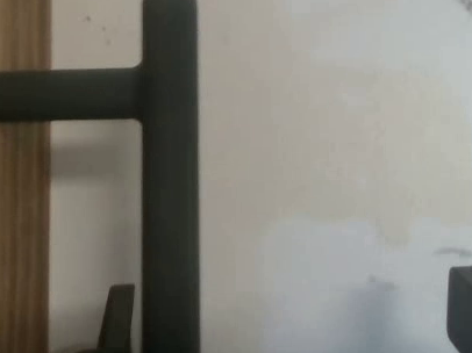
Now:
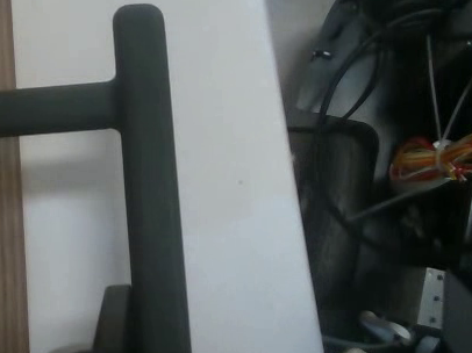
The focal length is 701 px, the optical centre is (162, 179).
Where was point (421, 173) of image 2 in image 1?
out of view
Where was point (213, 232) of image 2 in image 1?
out of view
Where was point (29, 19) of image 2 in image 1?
out of view
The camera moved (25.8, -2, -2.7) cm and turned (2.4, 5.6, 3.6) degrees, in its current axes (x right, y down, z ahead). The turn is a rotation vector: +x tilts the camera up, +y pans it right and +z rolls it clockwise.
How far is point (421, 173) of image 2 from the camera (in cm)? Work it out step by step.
Match in image 1: out of view, so can't triangulate
Depth ≈ 53.3 cm
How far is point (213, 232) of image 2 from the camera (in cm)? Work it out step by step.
Match in image 1: out of view, so can't triangulate
Depth ≈ 26.3 cm
